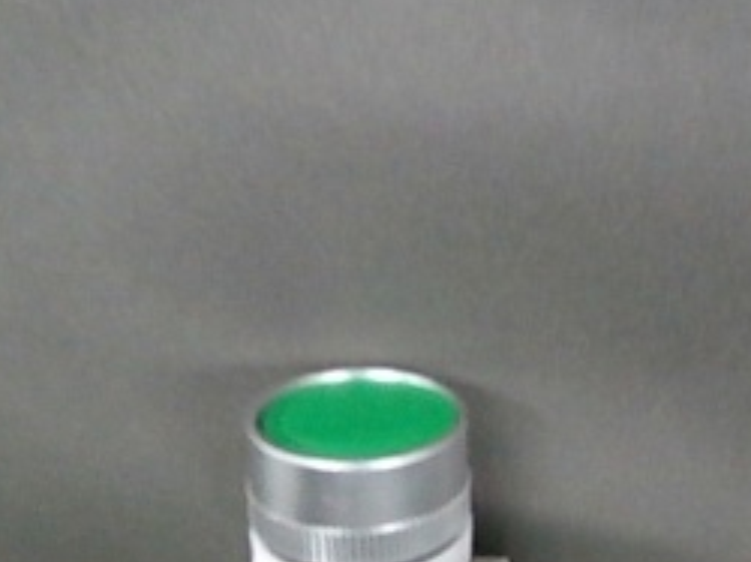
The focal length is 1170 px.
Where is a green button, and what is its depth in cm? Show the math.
Location: (340, 416)
Edge pixels: (259, 414), (461, 414)
Apparent size = 461 − 259 = 202 px
Actual size ≈ 2.5 cm
Depth = focal length × actual size / apparent size = 1170 × 2.5 / 202 = 14.5 cm
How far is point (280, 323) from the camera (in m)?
0.154
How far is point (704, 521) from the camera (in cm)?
16.0
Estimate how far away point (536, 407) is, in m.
0.156
